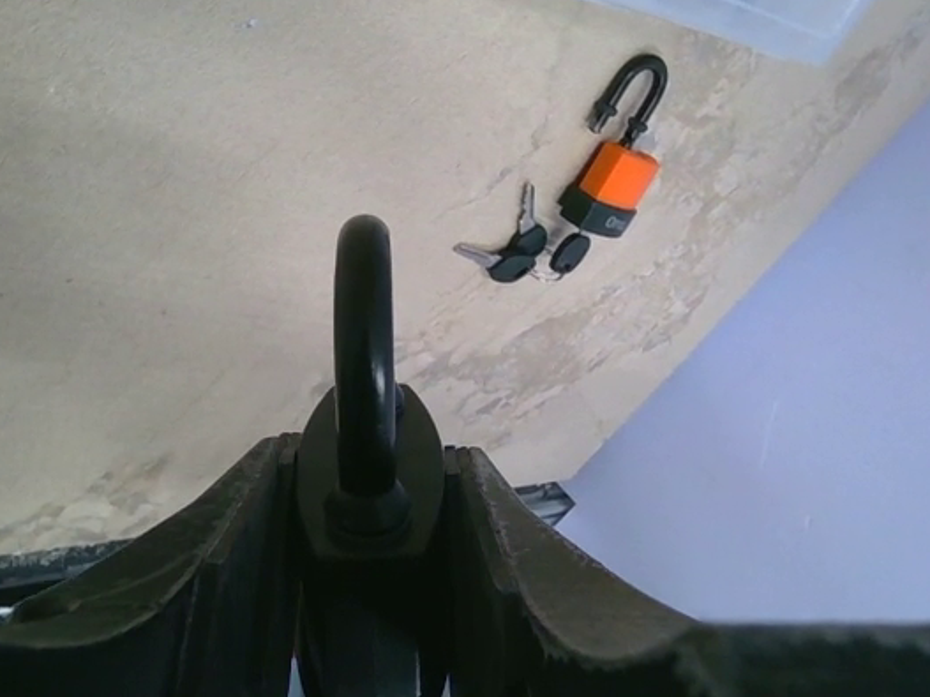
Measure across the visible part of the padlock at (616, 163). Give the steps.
Actual size ≈ 8.6 cm
Endpoints: (591, 234), (655, 54)
Apparent size = √((655 - 591)² + (234 - 54)²) = 191 px
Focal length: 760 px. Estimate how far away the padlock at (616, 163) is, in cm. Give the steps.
Distance = focal length · actual size / apparent size = 760 · 8.6 / 191 = 34.2 cm
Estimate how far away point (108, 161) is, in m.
0.217
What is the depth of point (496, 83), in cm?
29.3
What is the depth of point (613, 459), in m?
0.788
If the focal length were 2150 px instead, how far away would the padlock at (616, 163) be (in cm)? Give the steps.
Distance = focal length · actual size / apparent size = 2150 · 8.6 / 191 = 96.8 cm
